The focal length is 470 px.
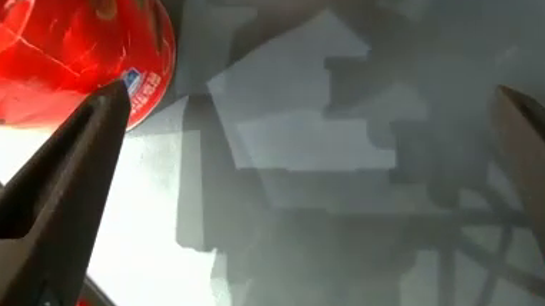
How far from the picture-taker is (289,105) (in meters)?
0.183

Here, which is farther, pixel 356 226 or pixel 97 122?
pixel 356 226

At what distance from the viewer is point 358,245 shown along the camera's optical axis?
18.0 centimetres

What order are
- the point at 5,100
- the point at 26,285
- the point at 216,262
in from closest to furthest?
the point at 26,285, the point at 5,100, the point at 216,262

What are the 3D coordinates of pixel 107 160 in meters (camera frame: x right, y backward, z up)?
(-0.037, -0.107, -0.002)

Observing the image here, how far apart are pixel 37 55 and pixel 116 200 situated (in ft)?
0.316

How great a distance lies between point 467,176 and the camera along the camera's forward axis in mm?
184

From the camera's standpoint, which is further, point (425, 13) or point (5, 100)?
point (425, 13)

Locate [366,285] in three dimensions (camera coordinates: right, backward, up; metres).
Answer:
(0.036, -0.179, -0.049)

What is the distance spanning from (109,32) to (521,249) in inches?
6.60

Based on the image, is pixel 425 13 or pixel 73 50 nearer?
pixel 73 50

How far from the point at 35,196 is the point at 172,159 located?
9.6cm

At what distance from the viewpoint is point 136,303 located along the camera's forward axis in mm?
177

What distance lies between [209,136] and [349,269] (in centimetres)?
7.3

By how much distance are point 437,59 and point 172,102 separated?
10.9 centimetres

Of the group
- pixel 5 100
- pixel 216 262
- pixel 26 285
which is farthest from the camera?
pixel 216 262

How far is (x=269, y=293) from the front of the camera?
177 millimetres

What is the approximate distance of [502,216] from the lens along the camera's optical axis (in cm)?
18.3

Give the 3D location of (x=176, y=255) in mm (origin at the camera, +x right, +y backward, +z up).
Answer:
(-36, -178, -38)

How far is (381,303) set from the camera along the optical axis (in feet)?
0.585

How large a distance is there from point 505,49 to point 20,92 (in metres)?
0.178

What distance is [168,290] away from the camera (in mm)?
177

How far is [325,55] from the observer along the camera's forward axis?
0.186 meters
